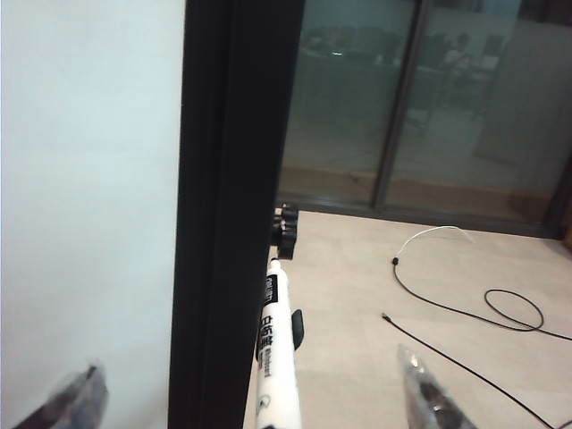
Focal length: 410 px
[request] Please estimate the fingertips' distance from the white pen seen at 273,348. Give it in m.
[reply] 0.07 m
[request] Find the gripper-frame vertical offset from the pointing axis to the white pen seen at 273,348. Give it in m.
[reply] down 0.05 m
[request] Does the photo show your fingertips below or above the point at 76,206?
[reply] below
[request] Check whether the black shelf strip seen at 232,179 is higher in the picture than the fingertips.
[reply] yes
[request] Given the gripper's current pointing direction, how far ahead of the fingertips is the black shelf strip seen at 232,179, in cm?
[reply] 6 cm
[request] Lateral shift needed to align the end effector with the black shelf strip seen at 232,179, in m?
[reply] left 0.01 m
